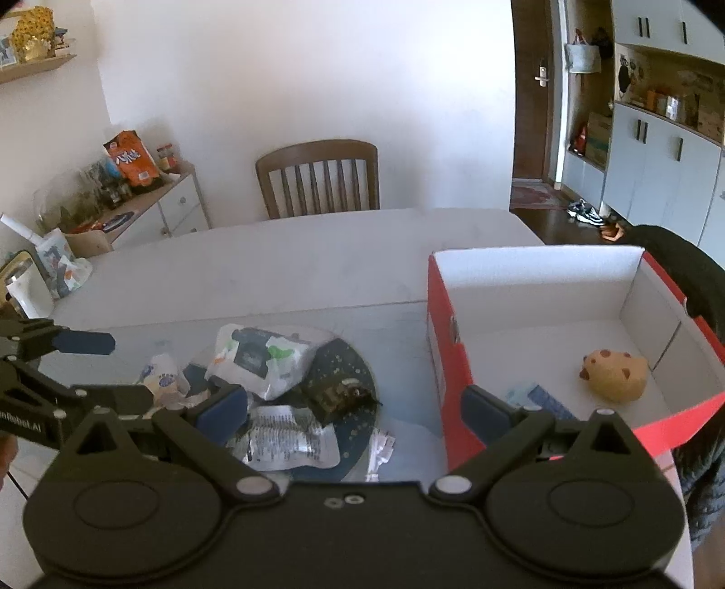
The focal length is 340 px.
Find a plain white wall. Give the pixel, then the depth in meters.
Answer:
[295,82], 0.934 meters

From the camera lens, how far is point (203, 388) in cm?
33.7

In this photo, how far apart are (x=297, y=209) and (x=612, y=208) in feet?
6.915

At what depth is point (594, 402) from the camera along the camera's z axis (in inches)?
10.34

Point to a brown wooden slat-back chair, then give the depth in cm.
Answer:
[320,179], 116.9 cm

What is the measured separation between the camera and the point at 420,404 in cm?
30.2

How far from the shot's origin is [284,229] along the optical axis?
1.981 feet

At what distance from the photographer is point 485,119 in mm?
1014

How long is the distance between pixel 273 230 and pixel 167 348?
0.307m

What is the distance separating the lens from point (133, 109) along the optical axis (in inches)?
35.97

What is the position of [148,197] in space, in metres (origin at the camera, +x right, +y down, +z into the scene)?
(-0.680, -0.369, 0.905)

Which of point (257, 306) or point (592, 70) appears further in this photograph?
point (592, 70)

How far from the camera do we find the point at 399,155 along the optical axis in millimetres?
1120

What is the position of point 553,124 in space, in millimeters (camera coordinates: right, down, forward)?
(1645, -1568, 2167)

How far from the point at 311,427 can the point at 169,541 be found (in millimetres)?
255

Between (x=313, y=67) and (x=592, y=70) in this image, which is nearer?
(x=313, y=67)

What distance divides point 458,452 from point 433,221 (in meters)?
0.442

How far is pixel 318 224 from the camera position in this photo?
60.1cm

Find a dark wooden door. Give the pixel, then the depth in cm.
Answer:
(537, 104), 212.0 cm

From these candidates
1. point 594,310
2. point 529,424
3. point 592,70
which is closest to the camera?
point 529,424
